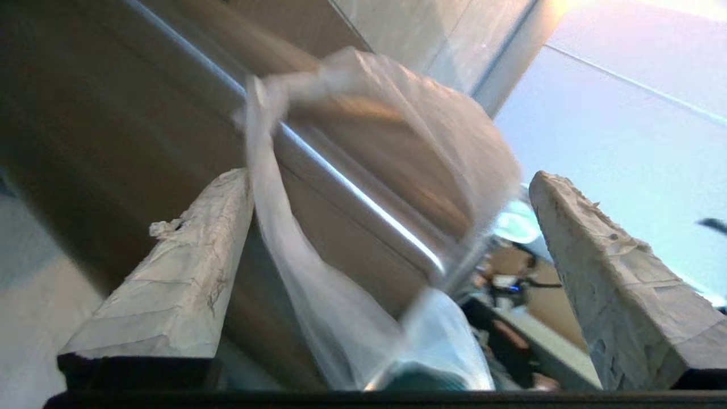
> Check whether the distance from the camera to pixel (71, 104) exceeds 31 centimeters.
nope
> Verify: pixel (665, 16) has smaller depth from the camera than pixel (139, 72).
nope
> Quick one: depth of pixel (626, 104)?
about 93.4 centimeters
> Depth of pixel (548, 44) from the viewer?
about 102.9 centimeters
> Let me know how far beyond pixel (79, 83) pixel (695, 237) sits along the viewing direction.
about 67.2 centimeters
